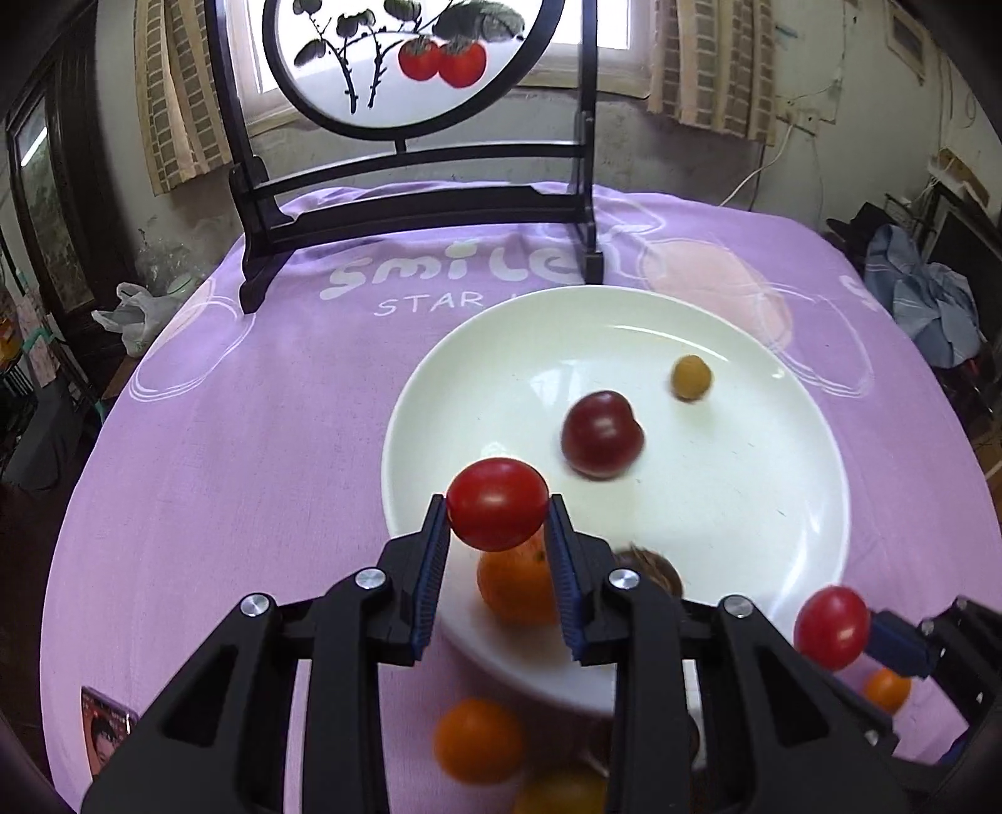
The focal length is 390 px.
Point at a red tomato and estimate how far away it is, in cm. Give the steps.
Position in the image: (499, 498)
Opposite edges: (446, 504), (547, 504)
Size in pixels = 547 - 446 = 101 px
Physical size ≈ 3.0 cm
Distance from the camera = focal length · physical size / size in pixels = 390 · 3.0 / 101 = 11.6 cm
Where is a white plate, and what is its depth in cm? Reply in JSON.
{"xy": [736, 487], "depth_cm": 18.5}
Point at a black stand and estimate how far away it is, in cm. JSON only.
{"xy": [273, 233], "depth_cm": 34.0}
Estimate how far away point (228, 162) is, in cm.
64.7
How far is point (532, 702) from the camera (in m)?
0.131
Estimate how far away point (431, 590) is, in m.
0.083
